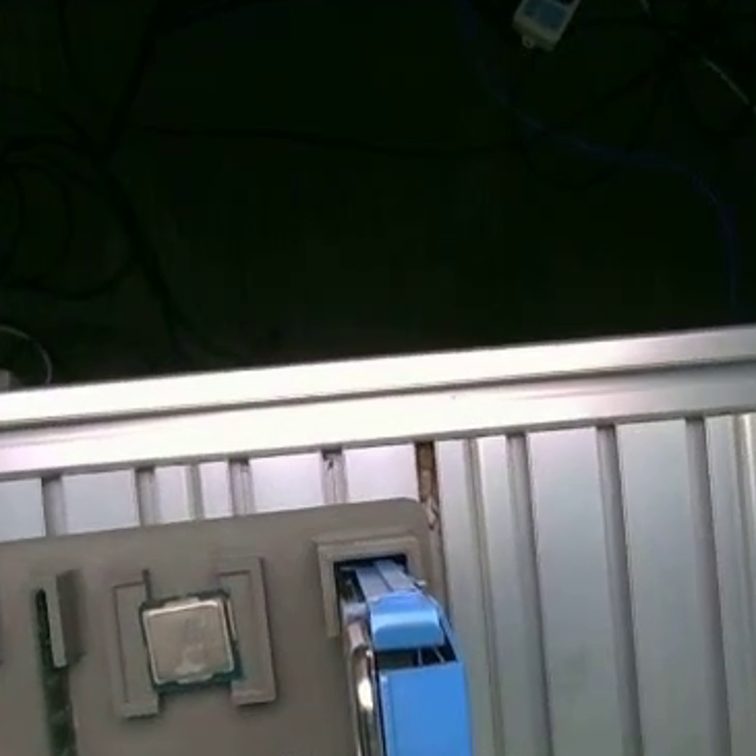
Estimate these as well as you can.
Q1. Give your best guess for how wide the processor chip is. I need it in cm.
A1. 3.4cm

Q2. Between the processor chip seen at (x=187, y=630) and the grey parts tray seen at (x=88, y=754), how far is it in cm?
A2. 7.0cm

